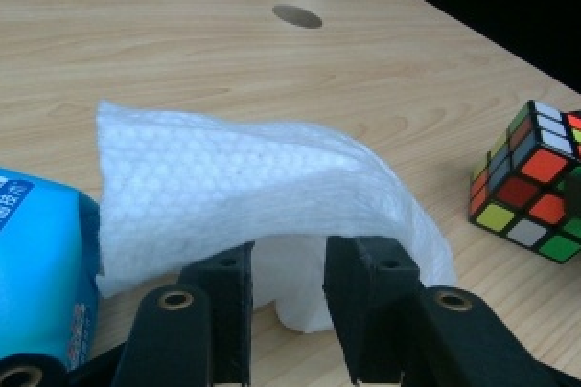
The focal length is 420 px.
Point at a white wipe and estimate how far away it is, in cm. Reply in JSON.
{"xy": [219, 184], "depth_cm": 9.4}
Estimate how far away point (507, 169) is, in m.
0.217
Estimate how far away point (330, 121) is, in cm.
27.8
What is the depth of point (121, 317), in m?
0.151
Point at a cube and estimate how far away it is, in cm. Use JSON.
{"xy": [551, 146], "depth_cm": 19.8}
